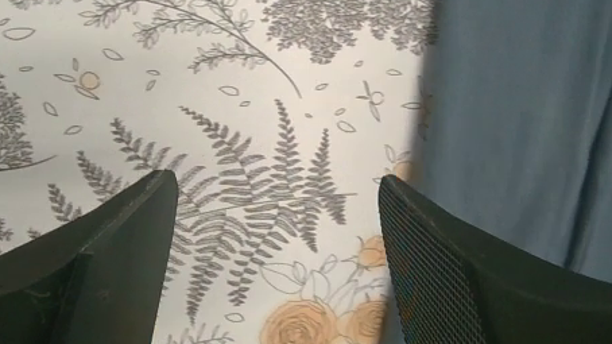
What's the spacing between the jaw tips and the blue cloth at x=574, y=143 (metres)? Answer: ~0.215 m.
